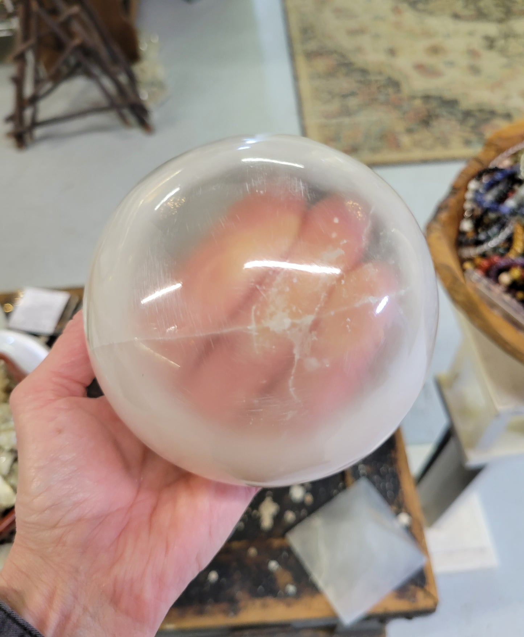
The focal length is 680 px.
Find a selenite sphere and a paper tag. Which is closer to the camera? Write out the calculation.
Selenite sphere: pixel (260, 311), depth ≈ 29.8 cm
Paper tag: pixel (38, 311), depth ≈ 50.6 cm
Comparison: 29.8 < 50.6
Closer: selenite sphere
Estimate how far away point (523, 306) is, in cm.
40.9
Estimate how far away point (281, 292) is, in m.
0.300
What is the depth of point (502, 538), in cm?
57.6
